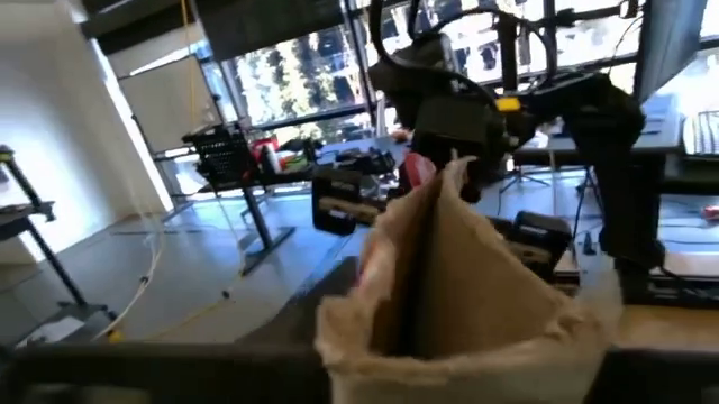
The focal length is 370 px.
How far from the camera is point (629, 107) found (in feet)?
1.487

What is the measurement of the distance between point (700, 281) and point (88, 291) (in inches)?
159.79

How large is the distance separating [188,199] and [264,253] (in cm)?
197.0

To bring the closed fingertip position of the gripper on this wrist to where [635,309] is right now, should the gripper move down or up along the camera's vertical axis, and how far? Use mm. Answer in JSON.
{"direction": "down", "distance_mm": 170}

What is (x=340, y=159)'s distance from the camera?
90.12 inches

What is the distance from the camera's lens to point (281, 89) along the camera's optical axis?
373.4cm

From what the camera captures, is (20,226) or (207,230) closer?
(20,226)

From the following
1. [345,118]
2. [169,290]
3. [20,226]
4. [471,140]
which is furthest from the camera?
[345,118]

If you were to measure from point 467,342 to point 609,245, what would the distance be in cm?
70.1

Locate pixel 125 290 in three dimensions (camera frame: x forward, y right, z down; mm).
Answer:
(3086, -2036, 723)

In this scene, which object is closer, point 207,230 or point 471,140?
point 471,140

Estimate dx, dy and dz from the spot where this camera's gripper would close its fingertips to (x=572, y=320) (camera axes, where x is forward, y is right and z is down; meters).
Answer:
(-0.050, 0.025, 0.000)

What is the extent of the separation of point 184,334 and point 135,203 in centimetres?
291.8

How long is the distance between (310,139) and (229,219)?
1.755 meters

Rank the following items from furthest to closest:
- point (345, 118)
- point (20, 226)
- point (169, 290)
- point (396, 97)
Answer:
point (345, 118) > point (169, 290) > point (20, 226) > point (396, 97)

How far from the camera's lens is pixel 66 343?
243.2 cm

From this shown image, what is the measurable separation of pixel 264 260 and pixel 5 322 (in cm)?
199.0

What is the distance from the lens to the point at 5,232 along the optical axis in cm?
227.9

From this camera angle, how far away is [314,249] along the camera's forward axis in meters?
3.042

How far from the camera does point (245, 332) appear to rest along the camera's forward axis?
225.9cm

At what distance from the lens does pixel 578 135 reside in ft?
1.683

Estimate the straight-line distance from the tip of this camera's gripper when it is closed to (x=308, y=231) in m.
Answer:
3.324

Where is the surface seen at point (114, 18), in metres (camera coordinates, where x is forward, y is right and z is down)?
(3.905, -2.703, -2.037)

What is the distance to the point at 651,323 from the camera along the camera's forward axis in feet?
2.043

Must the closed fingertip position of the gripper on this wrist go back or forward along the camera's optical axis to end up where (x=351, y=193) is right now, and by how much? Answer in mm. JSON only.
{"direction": "forward", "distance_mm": 171}

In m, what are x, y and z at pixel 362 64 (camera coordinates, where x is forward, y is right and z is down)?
(3.394, -0.005, -1.323)

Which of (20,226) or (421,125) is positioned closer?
(421,125)
